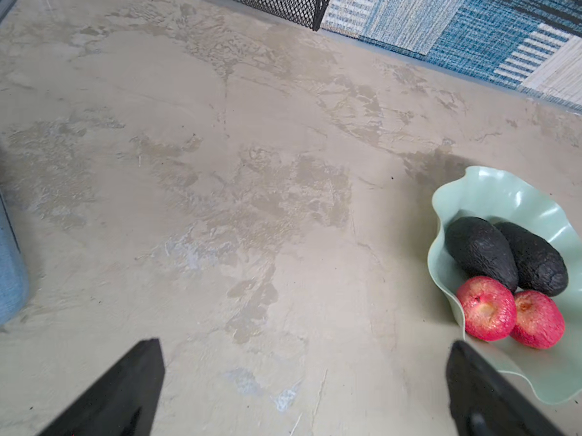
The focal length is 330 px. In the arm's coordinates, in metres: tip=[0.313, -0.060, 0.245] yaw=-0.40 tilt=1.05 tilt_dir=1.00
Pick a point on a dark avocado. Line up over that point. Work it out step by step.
Dark avocado: at (475, 242)
Where the gripper would land: (221, 382)
Gap right in the picture ≈ 0.261 m
Gap up in the picture ≈ 0.125 m
Picture right, in the arm's axes = (cos(yaw), sin(yaw)) = (cos(-0.40), sin(-0.40)) = (0.921, -0.389)
Picture up, in the arm's axes = (-sin(yaw), cos(yaw)) = (0.389, 0.921)
Move = gap right × picture right + gap up × picture up = 0.261 × (0.921, -0.389) + 0.125 × (0.389, 0.921) = (0.289, 0.014) m
Target = tip + move = (0.313, -0.060) + (0.289, 0.014) = (0.602, -0.046) m
Length of the move = √(0.289² + 0.014²) = 0.289 m
Lined up to begin with (within 0.02 m)? 0.289 ≥ 0.02, so no
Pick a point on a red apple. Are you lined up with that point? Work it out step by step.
Red apple: at (488, 303)
Where the gripper would land: (221, 382)
Gap right in the picture ≈ 0.254 m
Gap up in the picture ≈ 0.063 m
Picture right, in the arm's axes = (cos(yaw), sin(yaw)) = (cos(-0.40), sin(-0.40)) = (0.921, -0.389)
Picture up, in the arm's axes = (-sin(yaw), cos(yaw)) = (0.389, 0.921)
Move = gap right × picture right + gap up × picture up = 0.254 × (0.921, -0.389) + 0.063 × (0.389, 0.921) = (0.258, -0.041) m
Target = tip + move = (0.313, -0.060) + (0.258, -0.041) = (0.571, -0.101) m
Length of the move = √(0.258² + (-0.041)²) = 0.261 m
Lined up (within 0.02 m)? 0.261 ≥ 0.02, so no
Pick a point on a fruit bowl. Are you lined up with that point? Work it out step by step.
Fruit bowl: at (491, 193)
Where the gripper would land: (221, 382)
Gap right in the picture ≈ 0.306 m
Gap up in the picture ≈ 0.189 m
Picture right, in the arm's axes = (cos(yaw), sin(yaw)) = (cos(-0.40), sin(-0.40)) = (0.921, -0.389)
Picture up, in the arm's axes = (-sin(yaw), cos(yaw)) = (0.389, 0.921)
Move = gap right × picture right + gap up × picture up = 0.306 × (0.921, -0.389) + 0.189 × (0.389, 0.921) = (0.355, 0.055) m
Target = tip + move = (0.313, -0.060) + (0.355, 0.055) = (0.668, -0.005) m
Length of the move = √(0.355² + 0.055²) = 0.359 m
Lined up (within 0.02 m)? 0.359 ≥ 0.02, so no
